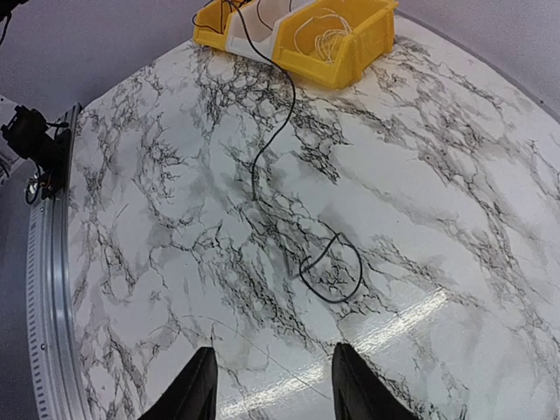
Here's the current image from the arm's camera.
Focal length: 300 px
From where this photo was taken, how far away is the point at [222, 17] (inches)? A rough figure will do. 21 inches
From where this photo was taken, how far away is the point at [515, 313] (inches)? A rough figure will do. 8 inches
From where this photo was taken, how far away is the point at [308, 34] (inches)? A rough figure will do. 16 inches
